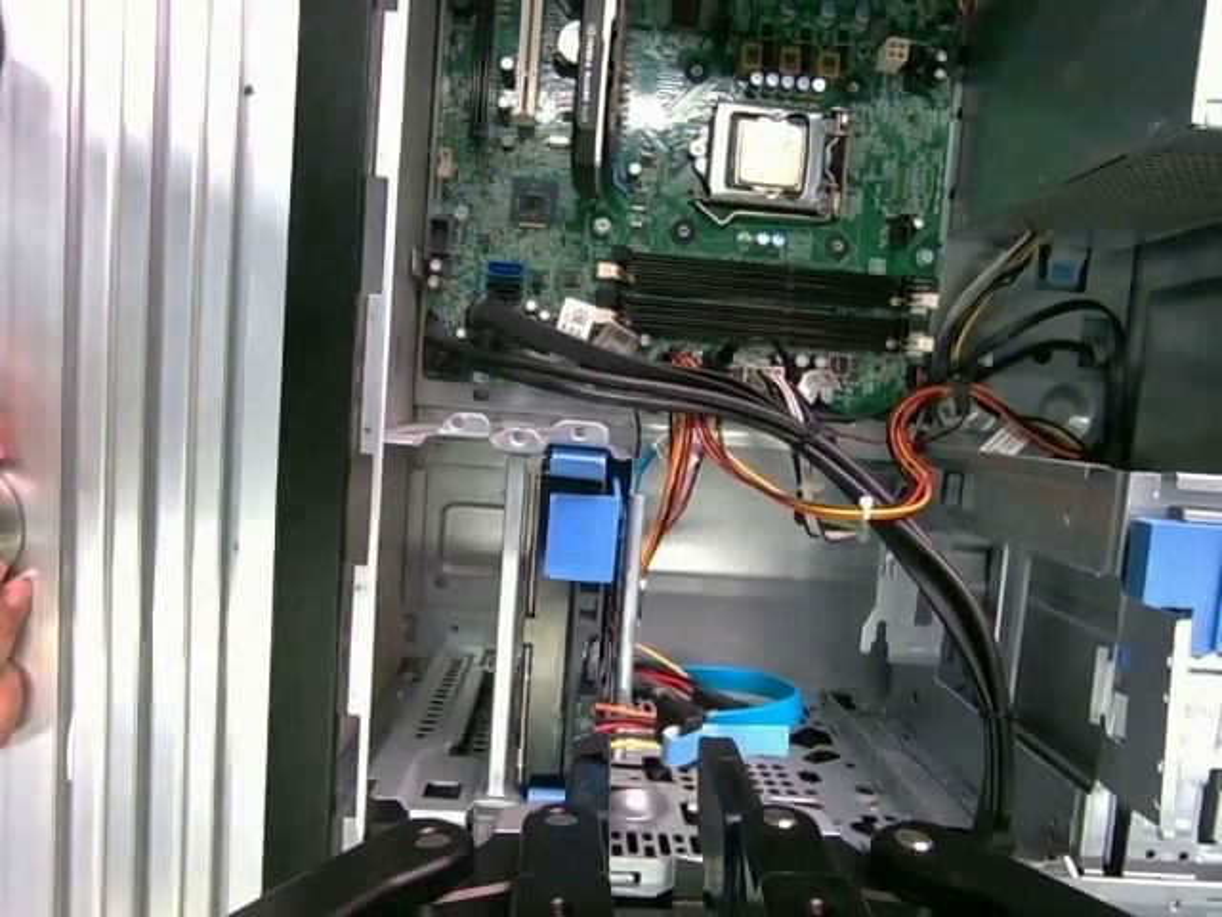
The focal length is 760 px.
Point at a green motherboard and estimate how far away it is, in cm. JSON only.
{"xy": [842, 86], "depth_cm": 36.0}
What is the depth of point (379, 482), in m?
0.21
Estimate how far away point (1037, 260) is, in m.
0.38
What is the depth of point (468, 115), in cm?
35.1
